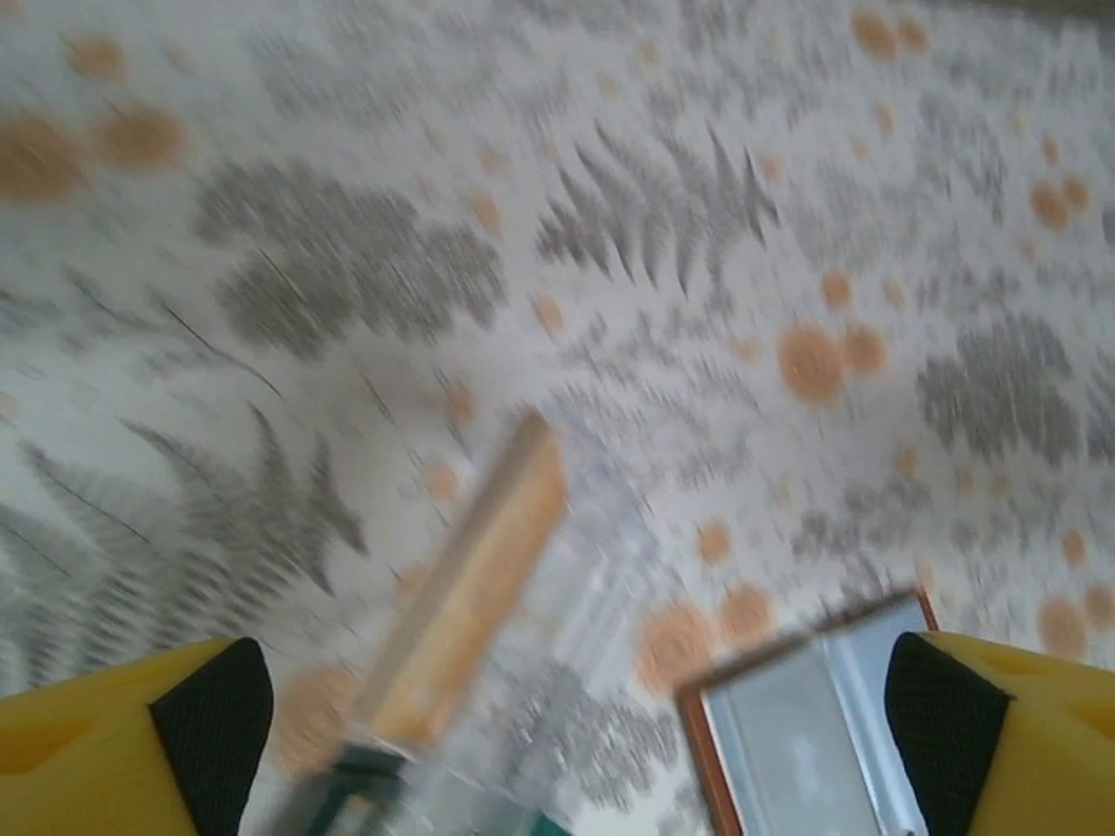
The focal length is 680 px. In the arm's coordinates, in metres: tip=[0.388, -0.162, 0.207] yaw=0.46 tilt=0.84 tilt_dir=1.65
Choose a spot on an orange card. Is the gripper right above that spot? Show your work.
Orange card: pixel (467, 593)
Where the gripper would land: (444, 655)
Gap right in the image ≈ 0.005 m
Gap up in the image ≈ 0.015 m
Image right, in the arm's axes = (cos(yaw), sin(yaw)) = (cos(0.46), sin(0.46)) = (0.896, 0.444)
Image up, in the arm's axes = (-sin(yaw), cos(yaw)) = (-0.444, 0.896)
Move = gap right × image right + gap up × image up = 0.005 × (0.896, 0.444) + 0.015 × (-0.444, 0.896) = (-0.002, 0.016) m
Goal = tip + move = (0.388, -0.162) + (-0.002, 0.016) = (0.386, -0.146) m
Length of the move = √((-0.002)² + 0.016²) = 0.016 m
Lined up (within 0.02 m)? 0.016 < 0.02, so yes
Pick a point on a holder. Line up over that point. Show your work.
Holder: pixel (810, 732)
Where the gripper would land: (444, 655)
Gap right in the image ≈ 0.187 m
Gap up in the image ≈ -0.039 m
Image right, in the arm's axes = (cos(yaw), sin(yaw)) = (cos(0.46), sin(0.46)) = (0.896, 0.444)
Image up, in the arm's axes = (-sin(yaw), cos(yaw)) = (-0.444, 0.896)
Move = gap right × image right + gap up × image up = 0.187 × (0.896, 0.444) + (-0.039) × (-0.444, 0.896) = (0.185, 0.048) m
Goal = tip + move = (0.388, -0.162) + (0.185, 0.048) = (0.573, -0.114) m
Length of the move = √(0.185² + 0.048²) = 0.191 m
Lined up already (within 0.02 m)? 0.191 ≥ 0.02, so no
